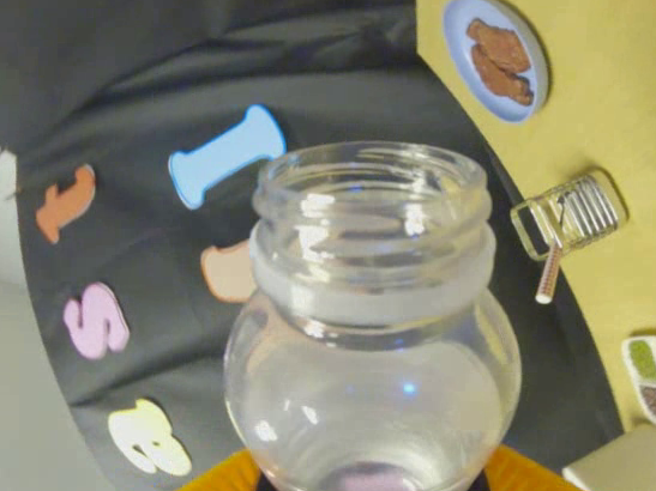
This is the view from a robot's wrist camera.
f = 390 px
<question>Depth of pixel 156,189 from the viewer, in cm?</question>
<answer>92.5 cm.</answer>
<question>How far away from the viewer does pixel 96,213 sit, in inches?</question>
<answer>38.0 in.</answer>
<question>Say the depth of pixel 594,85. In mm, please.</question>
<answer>293 mm.</answer>
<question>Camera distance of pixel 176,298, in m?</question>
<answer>0.841 m.</answer>
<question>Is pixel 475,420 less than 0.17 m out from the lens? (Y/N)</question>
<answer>Y.</answer>
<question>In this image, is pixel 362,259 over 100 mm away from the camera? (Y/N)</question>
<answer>N.</answer>
